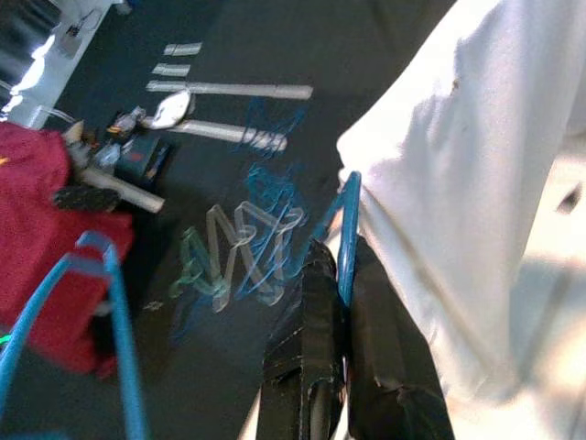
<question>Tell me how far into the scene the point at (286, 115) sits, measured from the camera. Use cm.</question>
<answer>It's about 130.2 centimetres away.</answer>
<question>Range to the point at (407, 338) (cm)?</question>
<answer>Estimated at 6.5 centimetres.</answer>
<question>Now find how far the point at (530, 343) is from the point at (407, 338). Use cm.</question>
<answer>They're about 88.8 centimetres apart.</answer>
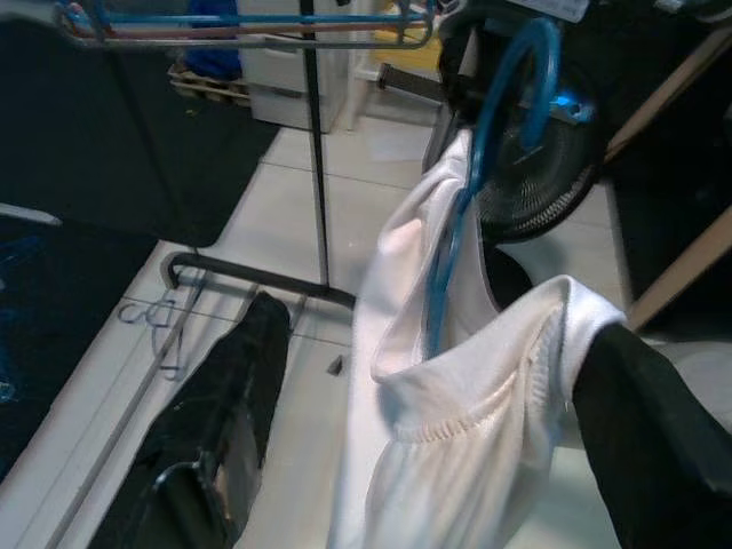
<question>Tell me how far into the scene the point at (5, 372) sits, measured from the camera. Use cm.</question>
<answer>It's about 93.3 centimetres away.</answer>
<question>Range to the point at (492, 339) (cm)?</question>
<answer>Estimated at 10.1 centimetres.</answer>
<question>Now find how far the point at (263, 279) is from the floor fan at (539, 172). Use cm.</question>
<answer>They're about 61.9 centimetres apart.</answer>
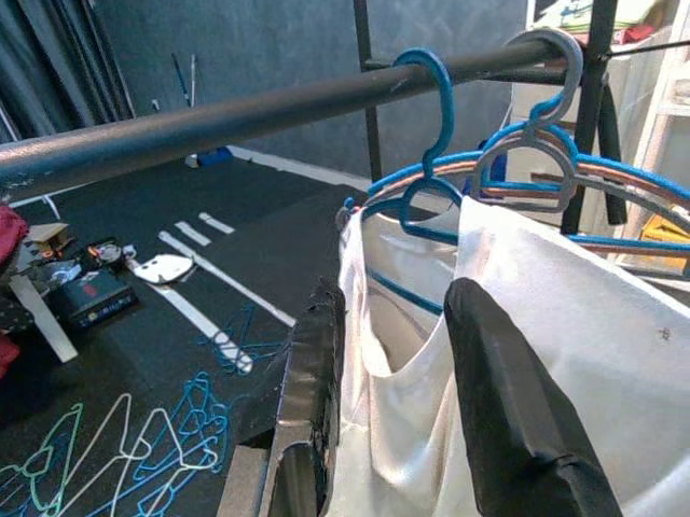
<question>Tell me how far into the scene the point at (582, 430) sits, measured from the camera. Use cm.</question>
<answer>It's about 6.5 centimetres away.</answer>
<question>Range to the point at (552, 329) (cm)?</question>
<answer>Estimated at 14.4 centimetres.</answer>
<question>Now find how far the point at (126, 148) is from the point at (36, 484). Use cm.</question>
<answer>They're about 119.9 centimetres apart.</answer>
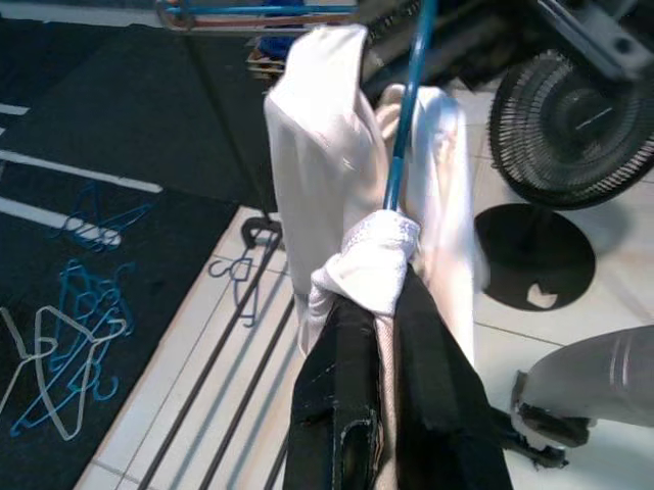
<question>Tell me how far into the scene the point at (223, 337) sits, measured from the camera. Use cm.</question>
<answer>It's about 91.1 centimetres away.</answer>
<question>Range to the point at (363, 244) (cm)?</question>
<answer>Estimated at 8.3 centimetres.</answer>
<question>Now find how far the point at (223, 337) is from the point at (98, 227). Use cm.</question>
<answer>They're about 61.9 centimetres apart.</answer>
